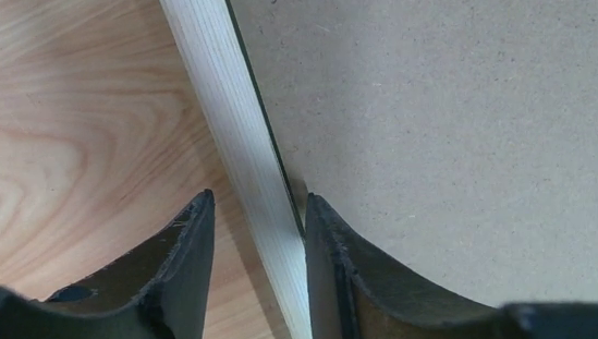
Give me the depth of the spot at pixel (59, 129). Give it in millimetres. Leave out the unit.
135
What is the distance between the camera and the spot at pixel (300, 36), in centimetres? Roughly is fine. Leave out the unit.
14
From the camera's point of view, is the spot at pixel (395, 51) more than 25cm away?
No.
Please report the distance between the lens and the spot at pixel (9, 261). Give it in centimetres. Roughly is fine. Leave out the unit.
15
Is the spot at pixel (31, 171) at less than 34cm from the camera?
Yes.
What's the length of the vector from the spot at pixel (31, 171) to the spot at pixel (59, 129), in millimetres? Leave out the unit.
17
